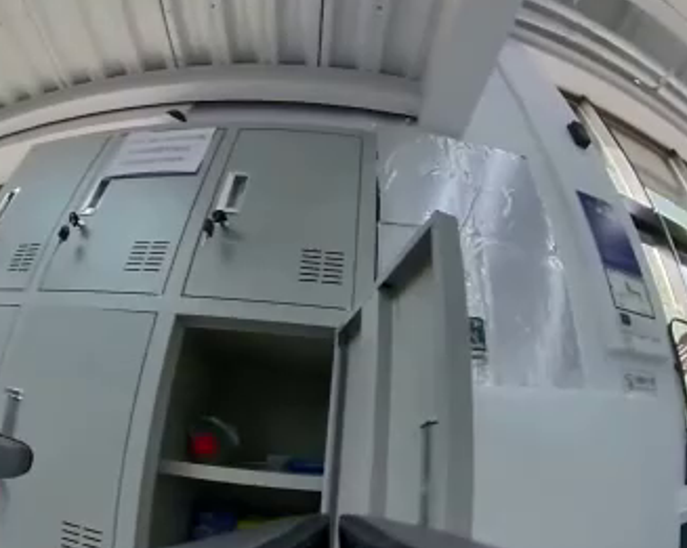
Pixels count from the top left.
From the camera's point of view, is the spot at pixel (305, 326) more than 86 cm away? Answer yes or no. No
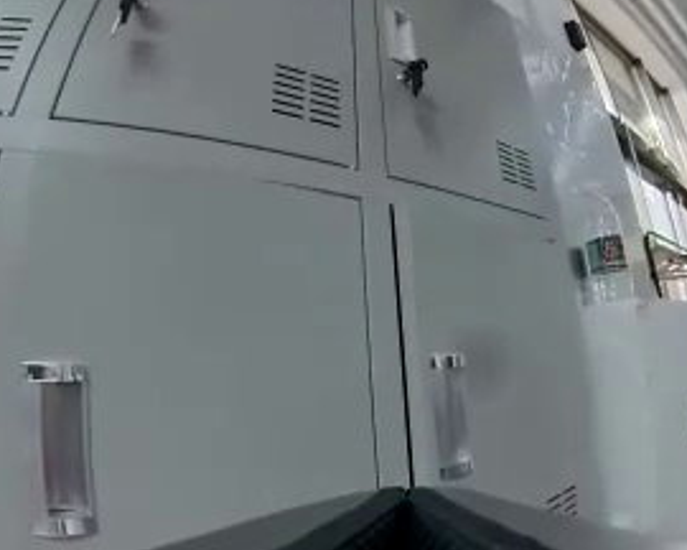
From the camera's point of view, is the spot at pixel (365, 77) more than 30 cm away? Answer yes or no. Yes
